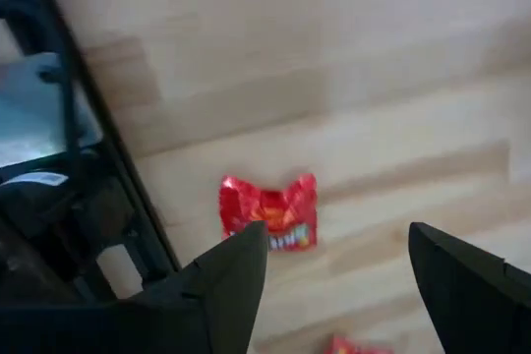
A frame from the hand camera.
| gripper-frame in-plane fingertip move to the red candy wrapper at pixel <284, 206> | Left by 0.029 m, down by 0.038 m. |
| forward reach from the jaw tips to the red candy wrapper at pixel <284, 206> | 0.106 m. |
